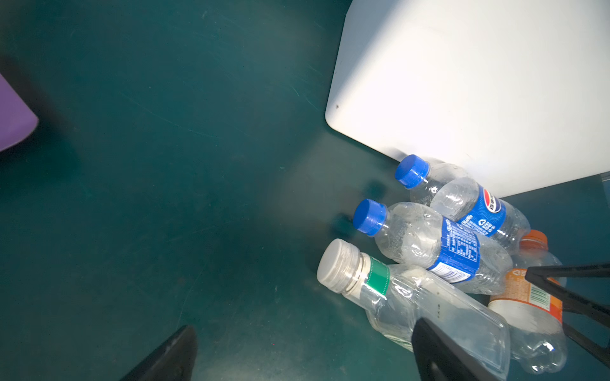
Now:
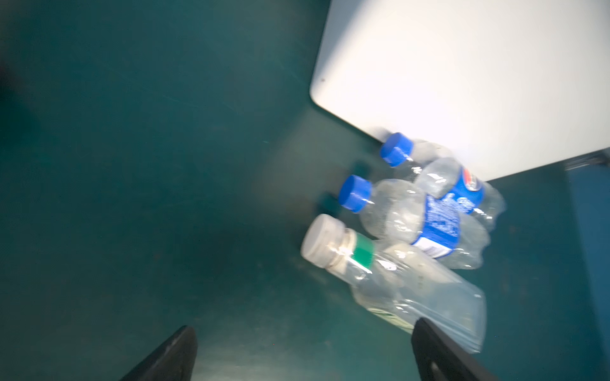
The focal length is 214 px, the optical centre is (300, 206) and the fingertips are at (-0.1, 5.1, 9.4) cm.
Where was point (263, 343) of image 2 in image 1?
[278, 367]
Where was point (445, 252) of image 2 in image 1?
[465, 278]
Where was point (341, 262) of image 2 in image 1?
[356, 287]
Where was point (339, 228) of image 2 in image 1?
[353, 253]
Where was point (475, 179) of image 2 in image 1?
[495, 201]
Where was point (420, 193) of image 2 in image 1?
[437, 217]
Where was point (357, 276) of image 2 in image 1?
[373, 302]
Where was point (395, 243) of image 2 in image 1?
[412, 268]
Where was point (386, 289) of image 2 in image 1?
[402, 317]
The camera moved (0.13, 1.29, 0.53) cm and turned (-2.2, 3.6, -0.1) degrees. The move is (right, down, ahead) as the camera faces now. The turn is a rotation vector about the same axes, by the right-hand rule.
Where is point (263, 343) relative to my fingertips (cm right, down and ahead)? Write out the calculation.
Same point in image 1: (278, 367)
Lens distortion: small, but non-square pixels can throw off triangulation
Depth ≈ 16.5 cm
Right of the camera ≈ -2.9 cm
Down from the camera ≈ 9.9 cm
From the fingertips = (right, down, depth) - fingertips = (-2.9, 9.9, 16.5) - (-0.1, 5.1, 9.4) = (-2.8, 4.8, 7.1) cm
Between the fingers? no
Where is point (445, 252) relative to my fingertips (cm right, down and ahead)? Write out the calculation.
Same point in image 1: (465, 278)
Lens distortion: small, but non-square pixels can throw off triangulation
Depth ≈ 19.7 cm
Right of the camera ≈ 13.4 cm
Down from the camera ≈ 4.0 cm
From the fingertips = (right, down, depth) - fingertips = (13.4, 4.0, 19.7) - (-0.1, 5.1, 9.4) = (13.5, -1.1, 10.3) cm
Between the fingers? no
